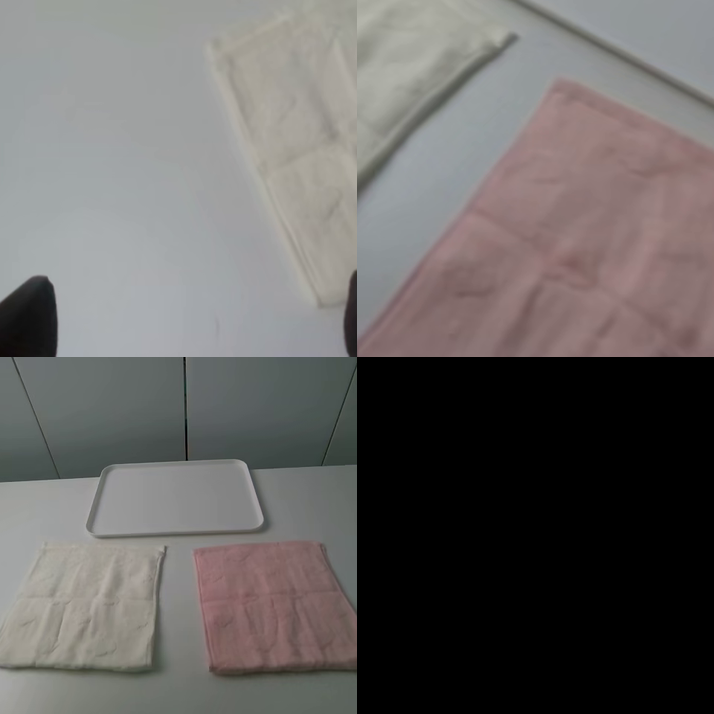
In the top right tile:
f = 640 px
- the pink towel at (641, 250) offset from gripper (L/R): 4.2cm right
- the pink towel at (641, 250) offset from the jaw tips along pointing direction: 22.6cm
